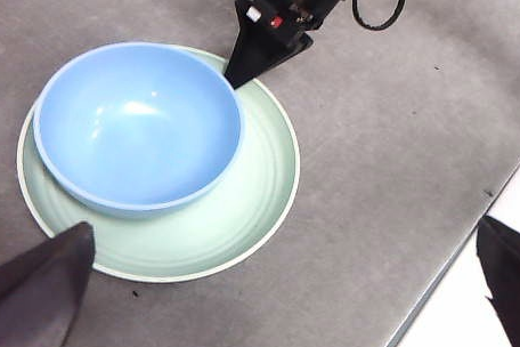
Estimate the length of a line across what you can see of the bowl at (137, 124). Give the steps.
Real size ≈ 14.6 cm
Opposite edges: (71, 193), (202, 61)
Size in pixels = sqrt((202 - 71)^2 + (193 - 61)^2) = 186 px
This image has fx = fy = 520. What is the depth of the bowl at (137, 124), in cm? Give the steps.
Distance = focal length * real size / size in pixels = 520 * 14.6 / 186 = 40.8 cm
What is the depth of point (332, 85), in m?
0.535
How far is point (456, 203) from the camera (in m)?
0.465
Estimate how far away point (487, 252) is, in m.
0.115
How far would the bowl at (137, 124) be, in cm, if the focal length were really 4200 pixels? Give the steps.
Distance = focal length * real size / size in pixels = 4200 * 14.6 / 186 = 329.7 cm
